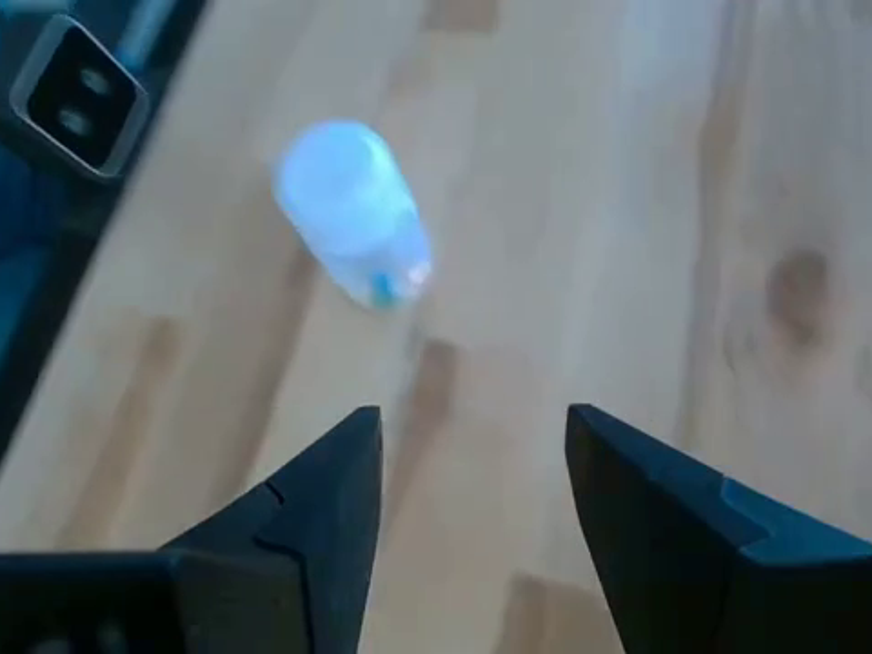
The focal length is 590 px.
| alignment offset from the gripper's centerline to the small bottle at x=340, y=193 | left 3.3cm and up 3.5cm |
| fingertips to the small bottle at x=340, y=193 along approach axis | 5.6cm |
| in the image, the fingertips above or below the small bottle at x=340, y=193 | below |
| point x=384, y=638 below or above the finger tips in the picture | below |
